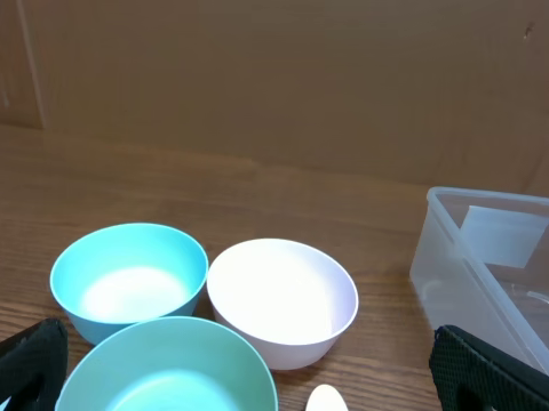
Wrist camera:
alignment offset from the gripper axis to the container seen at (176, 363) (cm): 5.2 to the left and 13.9 down
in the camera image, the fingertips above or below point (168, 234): below
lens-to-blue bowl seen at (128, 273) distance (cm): 34.7
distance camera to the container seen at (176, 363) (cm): 25.7
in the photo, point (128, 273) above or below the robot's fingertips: above
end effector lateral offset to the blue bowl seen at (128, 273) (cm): 11.6 to the left
